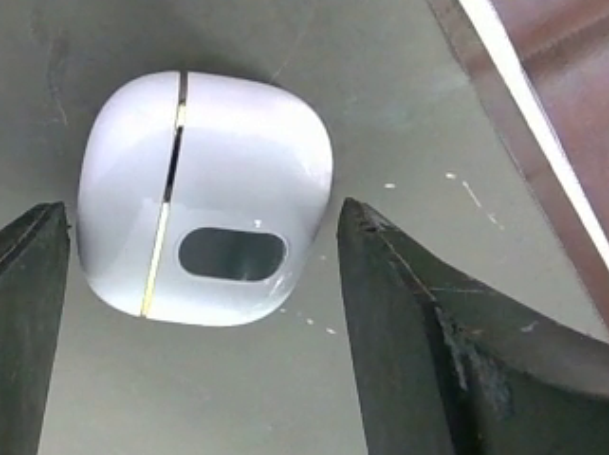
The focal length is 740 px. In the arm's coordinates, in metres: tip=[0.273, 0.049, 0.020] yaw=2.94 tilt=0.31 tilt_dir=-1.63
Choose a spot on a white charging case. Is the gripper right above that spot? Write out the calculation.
White charging case: pixel (209, 169)
Where the gripper would land: (200, 223)
Gap right in the picture ≈ 0.002 m
Gap up in the picture ≈ 0.023 m
Picture right, in the arm's axes = (cos(yaw), sin(yaw)) = (cos(2.94), sin(2.94)) = (-0.980, 0.200)
Picture up, in the arm's axes = (-sin(yaw), cos(yaw)) = (-0.200, -0.980)
Move = gap right × picture right + gap up × picture up = 0.002 × (-0.980, 0.200) + 0.023 × (-0.200, -0.980) = (-0.007, -0.022) m
Target = tip + move = (0.273, 0.049) + (-0.007, -0.022) = (0.266, 0.027) m
Length of the move = √((-0.007)² + (-0.022)²) = 0.023 m
Lined up (within 0.02 m)? 0.023 ≥ 0.02, so no
